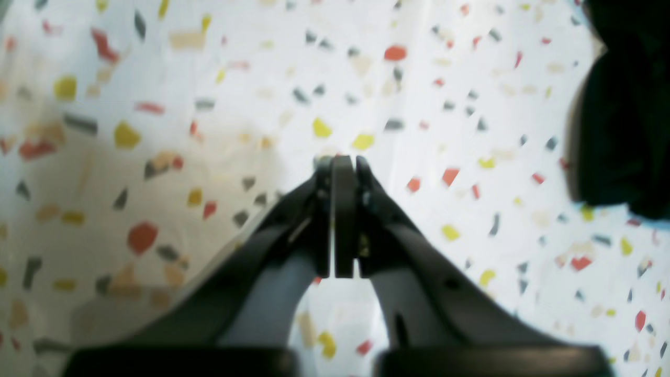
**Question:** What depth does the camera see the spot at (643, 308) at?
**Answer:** 0.190 metres

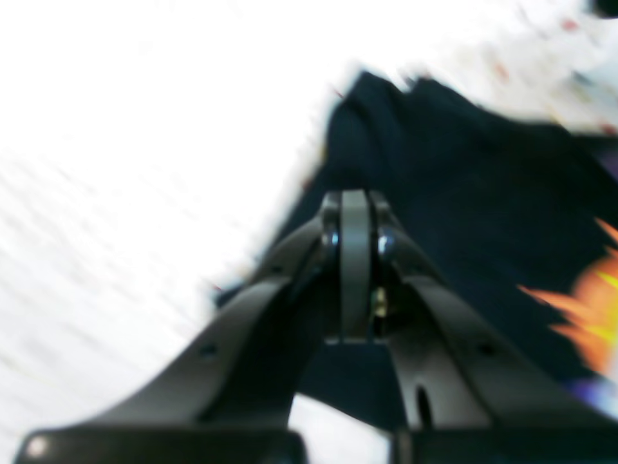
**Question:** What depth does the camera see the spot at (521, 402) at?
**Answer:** 0.049 metres

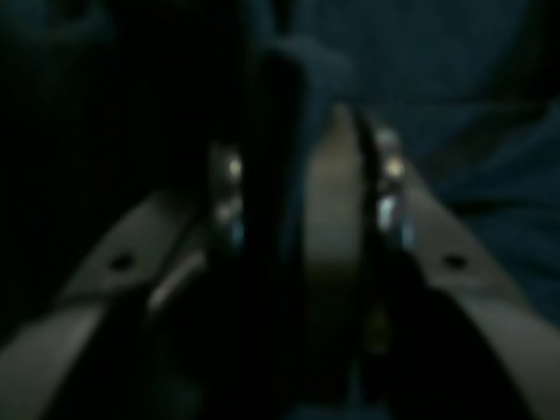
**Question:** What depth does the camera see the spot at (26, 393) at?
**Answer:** 0.069 metres

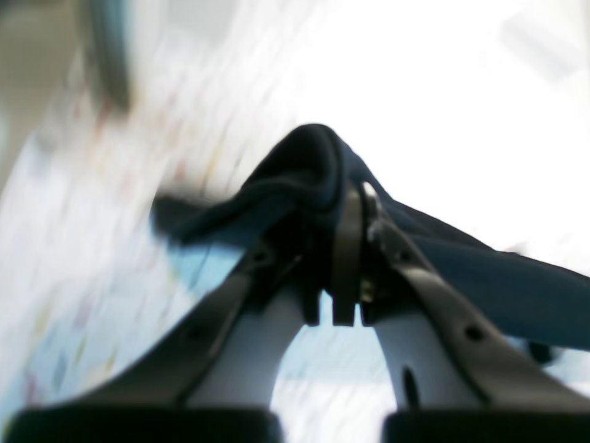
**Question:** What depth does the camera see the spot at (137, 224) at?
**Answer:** 0.319 metres

